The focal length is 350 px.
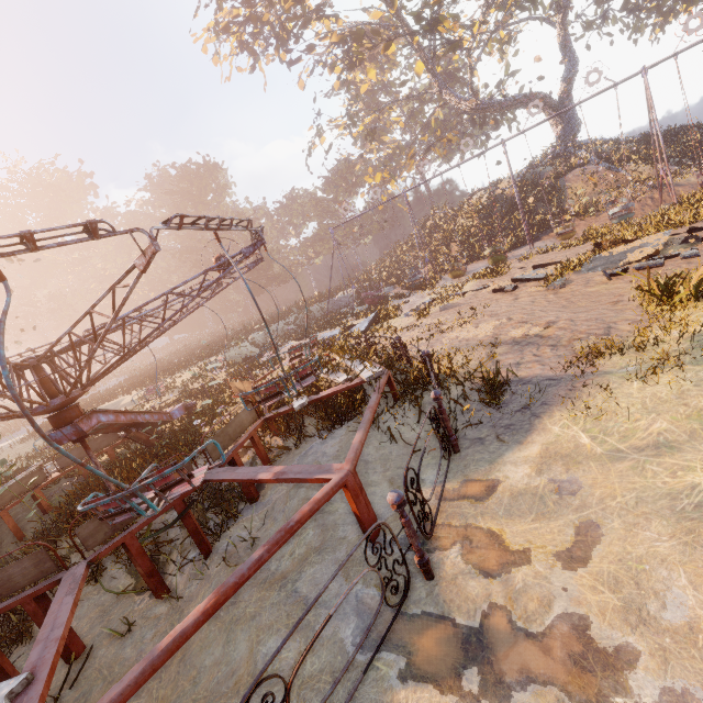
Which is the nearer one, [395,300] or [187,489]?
[187,489]

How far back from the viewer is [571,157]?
2766cm

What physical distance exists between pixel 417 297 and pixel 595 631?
62.5 ft

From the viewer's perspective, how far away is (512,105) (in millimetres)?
27438

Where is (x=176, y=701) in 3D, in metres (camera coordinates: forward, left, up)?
(3.38, 1.68, -3.36)

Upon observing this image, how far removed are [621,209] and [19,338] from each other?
67.0 m

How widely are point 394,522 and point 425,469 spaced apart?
3.23 ft

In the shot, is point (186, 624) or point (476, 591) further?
point (476, 591)

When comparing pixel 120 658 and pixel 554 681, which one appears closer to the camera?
pixel 554 681

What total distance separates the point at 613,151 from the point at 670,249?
19.4 metres

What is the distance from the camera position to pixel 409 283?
2688 centimetres

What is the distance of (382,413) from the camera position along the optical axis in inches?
257

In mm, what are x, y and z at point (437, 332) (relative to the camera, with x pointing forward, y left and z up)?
(10445, -2562, 571)

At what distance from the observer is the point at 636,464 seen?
3.54m

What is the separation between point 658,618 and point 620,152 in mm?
32835

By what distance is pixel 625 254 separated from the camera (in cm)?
1117

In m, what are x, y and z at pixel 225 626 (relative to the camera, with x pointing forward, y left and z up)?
(3.83, 1.37, -3.00)

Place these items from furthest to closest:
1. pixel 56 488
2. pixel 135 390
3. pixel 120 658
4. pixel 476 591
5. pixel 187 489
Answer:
1. pixel 135 390
2. pixel 56 488
3. pixel 120 658
4. pixel 187 489
5. pixel 476 591

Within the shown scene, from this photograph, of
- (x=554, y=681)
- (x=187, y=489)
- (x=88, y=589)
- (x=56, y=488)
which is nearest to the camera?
(x=554, y=681)

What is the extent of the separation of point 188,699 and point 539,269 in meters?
15.7

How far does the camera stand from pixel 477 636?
2.74 m

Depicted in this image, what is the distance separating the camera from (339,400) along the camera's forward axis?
7734 mm

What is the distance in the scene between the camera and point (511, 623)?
2.74 meters
